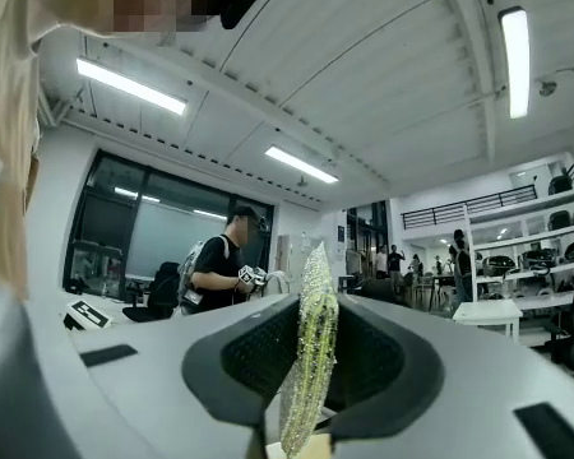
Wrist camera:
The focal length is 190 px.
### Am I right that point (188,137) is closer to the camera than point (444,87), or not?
No

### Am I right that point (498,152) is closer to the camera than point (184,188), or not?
Yes

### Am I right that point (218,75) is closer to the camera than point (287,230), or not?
Yes

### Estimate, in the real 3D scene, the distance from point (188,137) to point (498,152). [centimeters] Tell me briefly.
Approximately 507 cm.

